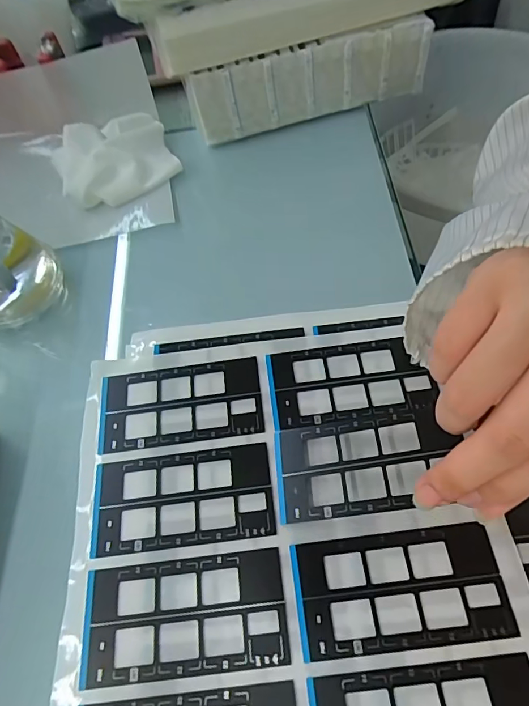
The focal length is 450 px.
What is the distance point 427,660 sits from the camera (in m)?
0.18

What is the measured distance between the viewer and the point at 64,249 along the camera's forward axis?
389 millimetres

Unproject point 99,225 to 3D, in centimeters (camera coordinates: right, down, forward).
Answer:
(-14.6, -11.3, 39.9)

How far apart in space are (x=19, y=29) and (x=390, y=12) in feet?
1.20

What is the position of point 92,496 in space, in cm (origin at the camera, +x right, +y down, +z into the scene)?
(-8.9, 7.4, 23.1)

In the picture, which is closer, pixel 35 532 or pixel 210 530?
pixel 210 530

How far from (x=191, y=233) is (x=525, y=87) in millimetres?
897

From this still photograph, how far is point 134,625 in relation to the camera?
20.0 cm

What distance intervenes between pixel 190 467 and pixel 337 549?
0.08 metres

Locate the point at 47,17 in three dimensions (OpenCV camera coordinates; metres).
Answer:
(-0.228, -0.353, 0.473)

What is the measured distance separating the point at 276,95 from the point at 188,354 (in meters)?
0.29

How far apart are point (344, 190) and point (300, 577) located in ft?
1.47

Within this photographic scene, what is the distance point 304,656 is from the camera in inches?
7.48

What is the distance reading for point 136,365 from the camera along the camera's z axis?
0.868 feet

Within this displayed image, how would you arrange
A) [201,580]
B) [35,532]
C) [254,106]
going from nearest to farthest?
[201,580], [35,532], [254,106]

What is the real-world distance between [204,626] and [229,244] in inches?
16.93

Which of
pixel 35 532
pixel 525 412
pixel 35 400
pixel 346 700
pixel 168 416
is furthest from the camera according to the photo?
pixel 35 400

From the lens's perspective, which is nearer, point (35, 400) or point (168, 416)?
point (168, 416)

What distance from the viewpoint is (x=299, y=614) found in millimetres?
198

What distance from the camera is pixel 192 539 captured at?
0.22 m

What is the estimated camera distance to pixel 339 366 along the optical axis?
0.25 m

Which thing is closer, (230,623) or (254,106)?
(230,623)

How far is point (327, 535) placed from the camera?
212mm
